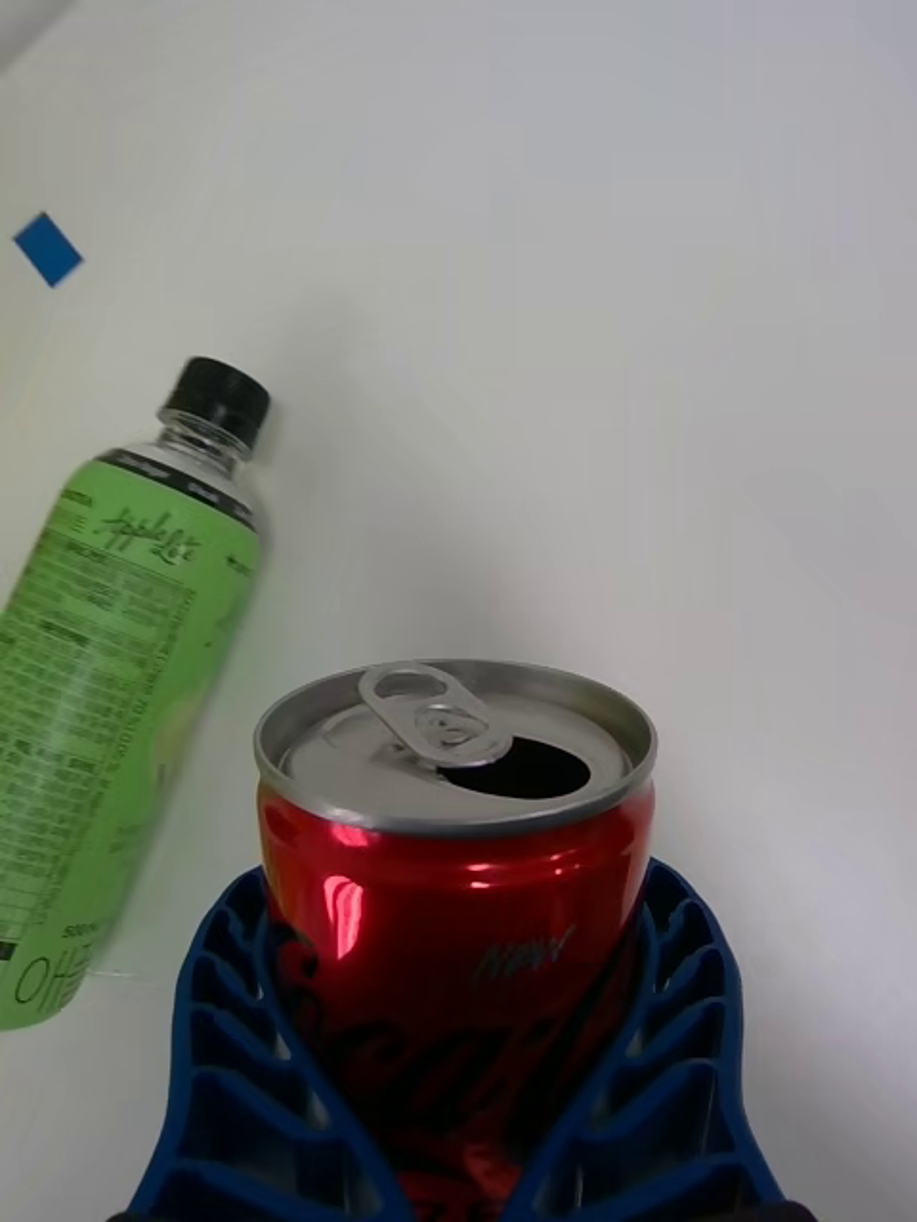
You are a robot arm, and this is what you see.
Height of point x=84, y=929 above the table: 0.034 meters
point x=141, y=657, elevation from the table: 0.052 meters
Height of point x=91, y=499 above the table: 0.064 meters
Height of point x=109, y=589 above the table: 0.061 meters
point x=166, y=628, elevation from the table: 0.049 meters
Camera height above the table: 0.241 meters
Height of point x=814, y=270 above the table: 0.000 meters
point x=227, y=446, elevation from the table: 0.035 meters
